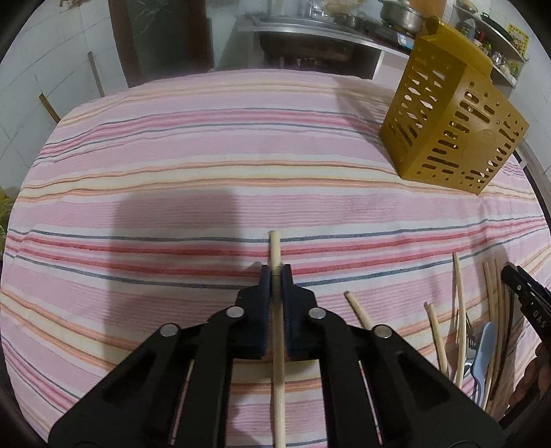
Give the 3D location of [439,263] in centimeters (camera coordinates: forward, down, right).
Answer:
(11.6, 3.1, 11.6)

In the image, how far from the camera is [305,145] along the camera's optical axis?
158 millimetres

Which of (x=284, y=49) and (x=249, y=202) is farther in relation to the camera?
(x=284, y=49)

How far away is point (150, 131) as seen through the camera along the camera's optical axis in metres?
0.158

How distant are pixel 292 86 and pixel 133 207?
0.672 feet

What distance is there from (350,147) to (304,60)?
0.877 metres

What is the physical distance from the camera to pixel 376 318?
99 mm

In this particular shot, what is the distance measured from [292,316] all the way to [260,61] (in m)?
1.069

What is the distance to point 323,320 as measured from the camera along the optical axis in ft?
0.234

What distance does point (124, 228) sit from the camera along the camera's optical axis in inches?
4.41

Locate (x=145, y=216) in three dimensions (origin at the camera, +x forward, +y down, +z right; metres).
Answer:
(0.118, -0.002, -0.082)

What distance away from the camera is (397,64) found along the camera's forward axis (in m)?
0.667

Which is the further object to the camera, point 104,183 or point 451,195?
point 451,195

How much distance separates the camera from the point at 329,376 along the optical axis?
4.7cm

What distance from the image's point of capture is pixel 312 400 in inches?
2.99

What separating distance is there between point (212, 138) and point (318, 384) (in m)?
0.179

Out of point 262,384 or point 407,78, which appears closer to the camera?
point 262,384

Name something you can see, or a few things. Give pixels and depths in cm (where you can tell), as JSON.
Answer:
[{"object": "light blue utensil", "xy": [484, 348]}, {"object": "pale wooden chopstick", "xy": [277, 338], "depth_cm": 9.2}, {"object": "yellow slotted utensil holder", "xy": [451, 131]}]
